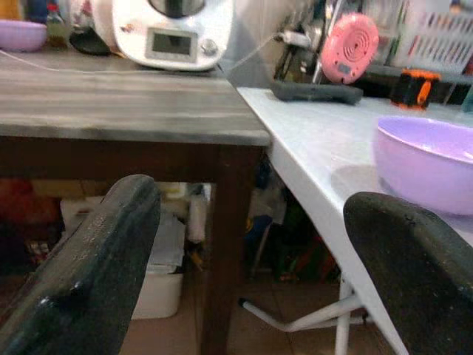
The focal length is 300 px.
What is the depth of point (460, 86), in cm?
84.0
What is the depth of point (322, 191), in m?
0.295
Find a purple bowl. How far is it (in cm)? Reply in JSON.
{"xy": [423, 155], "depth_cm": 23.4}
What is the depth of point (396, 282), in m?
0.077
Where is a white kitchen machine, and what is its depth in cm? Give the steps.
Pixel: (173, 35)
Edge pixels: (115, 35), (229, 35)
Size in pixels = 229 - 115 = 114 px
True size ~ 26.8 cm
Depth = focal length * true size / size in pixels = 300 * 26.8 / 114 = 70.5 cm
